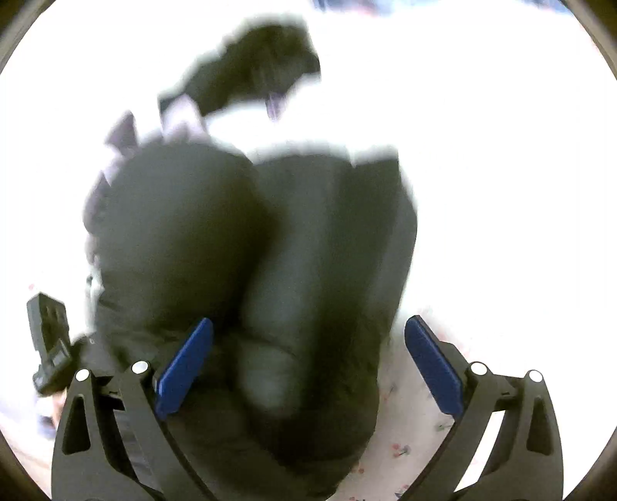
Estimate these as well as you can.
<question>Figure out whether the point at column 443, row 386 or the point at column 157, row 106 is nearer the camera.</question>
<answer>the point at column 443, row 386</answer>
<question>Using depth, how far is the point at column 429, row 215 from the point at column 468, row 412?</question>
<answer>172 millimeters</answer>
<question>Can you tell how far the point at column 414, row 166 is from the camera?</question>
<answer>215 millimeters</answer>
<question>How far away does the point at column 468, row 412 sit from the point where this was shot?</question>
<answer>43 millimeters</answer>
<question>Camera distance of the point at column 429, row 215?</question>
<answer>183 millimeters</answer>
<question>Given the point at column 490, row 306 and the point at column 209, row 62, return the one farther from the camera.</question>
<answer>the point at column 209, row 62</answer>
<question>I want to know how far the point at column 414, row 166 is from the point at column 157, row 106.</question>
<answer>850 millimeters</answer>
